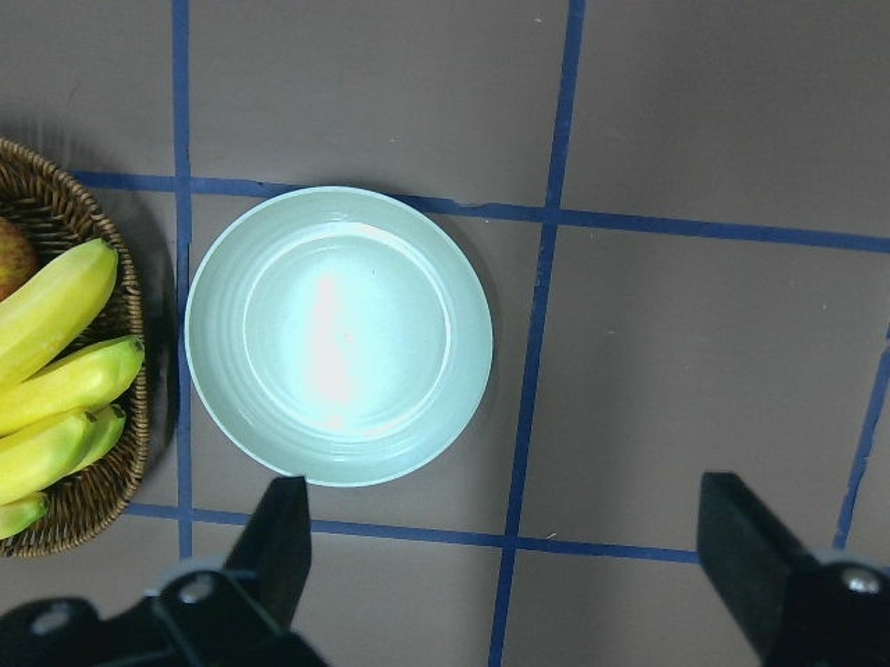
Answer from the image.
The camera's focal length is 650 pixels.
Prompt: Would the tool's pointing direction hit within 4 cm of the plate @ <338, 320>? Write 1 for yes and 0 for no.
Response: 0

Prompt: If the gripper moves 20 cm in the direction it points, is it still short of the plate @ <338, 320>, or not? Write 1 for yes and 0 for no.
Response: 1

